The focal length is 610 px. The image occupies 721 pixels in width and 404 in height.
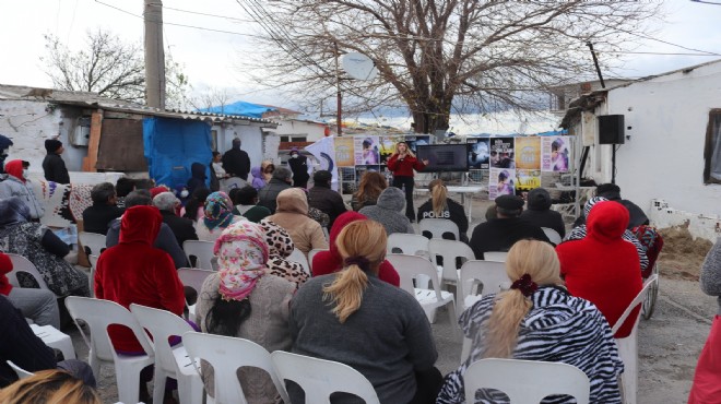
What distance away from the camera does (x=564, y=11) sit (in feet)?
58.3

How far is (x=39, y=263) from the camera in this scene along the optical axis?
16.1 ft

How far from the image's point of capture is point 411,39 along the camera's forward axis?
1847cm

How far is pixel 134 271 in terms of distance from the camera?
372cm

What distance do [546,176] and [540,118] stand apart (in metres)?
4.03

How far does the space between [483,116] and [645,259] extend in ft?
51.9

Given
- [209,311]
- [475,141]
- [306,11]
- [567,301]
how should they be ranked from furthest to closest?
[306,11]
[475,141]
[209,311]
[567,301]

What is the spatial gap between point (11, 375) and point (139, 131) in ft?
32.2

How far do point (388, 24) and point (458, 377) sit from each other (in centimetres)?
1735

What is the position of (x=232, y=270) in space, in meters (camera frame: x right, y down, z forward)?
(-0.60, 0.32, 2.87)

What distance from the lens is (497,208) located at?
5008mm

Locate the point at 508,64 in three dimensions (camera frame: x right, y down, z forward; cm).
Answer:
(444, -411, 1833)

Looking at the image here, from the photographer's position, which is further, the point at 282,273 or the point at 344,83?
the point at 344,83

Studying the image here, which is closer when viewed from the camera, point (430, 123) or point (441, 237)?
point (441, 237)

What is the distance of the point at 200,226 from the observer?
577 centimetres

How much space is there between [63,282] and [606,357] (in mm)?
4220

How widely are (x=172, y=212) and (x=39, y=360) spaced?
327 cm

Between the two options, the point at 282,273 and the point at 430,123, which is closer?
the point at 282,273

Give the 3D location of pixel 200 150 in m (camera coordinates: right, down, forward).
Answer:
(-3.26, -1.06, 12.47)

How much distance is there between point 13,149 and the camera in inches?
435

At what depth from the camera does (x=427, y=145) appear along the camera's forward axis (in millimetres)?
12586

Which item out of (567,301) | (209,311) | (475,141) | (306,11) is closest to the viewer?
(567,301)

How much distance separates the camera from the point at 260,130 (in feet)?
57.4
